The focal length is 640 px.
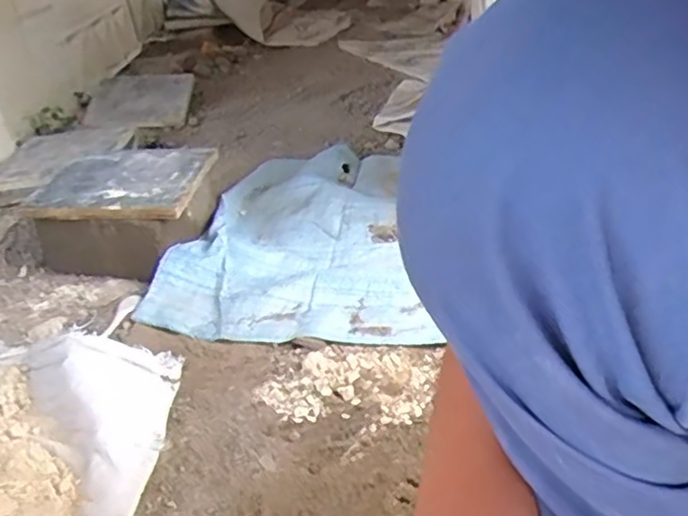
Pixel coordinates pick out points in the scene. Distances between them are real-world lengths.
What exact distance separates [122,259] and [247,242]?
188 mm

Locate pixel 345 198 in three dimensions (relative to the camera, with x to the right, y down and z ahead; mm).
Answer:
(3, -106, 1133)

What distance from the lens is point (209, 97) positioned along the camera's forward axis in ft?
6.025

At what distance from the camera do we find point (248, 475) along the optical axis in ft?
2.147

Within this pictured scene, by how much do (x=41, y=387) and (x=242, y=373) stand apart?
0.223 meters

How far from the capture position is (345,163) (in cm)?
129.2

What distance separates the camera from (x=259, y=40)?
2.541 m

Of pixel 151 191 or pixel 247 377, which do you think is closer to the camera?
pixel 247 377

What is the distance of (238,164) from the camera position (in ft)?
4.606

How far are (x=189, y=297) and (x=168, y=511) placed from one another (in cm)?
34.6

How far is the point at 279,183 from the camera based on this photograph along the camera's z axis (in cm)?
121.7

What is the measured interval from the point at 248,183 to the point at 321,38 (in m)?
1.565

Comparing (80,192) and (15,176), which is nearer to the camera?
(80,192)

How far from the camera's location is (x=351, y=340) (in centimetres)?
82.2

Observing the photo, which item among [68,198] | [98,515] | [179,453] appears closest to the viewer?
[98,515]

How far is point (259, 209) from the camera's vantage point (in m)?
1.129

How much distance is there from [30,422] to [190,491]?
0.205m

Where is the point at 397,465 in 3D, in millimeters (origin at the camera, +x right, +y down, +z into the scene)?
(53, 208, 641)

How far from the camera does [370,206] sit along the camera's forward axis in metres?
1.099

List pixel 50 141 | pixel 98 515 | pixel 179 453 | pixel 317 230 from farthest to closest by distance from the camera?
pixel 50 141, pixel 317 230, pixel 179 453, pixel 98 515

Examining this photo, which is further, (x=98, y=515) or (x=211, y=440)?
(x=211, y=440)

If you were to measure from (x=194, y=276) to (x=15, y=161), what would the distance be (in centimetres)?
55.6

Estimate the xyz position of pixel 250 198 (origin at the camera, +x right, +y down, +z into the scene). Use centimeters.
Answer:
(-17.0, -10.9, 117.2)
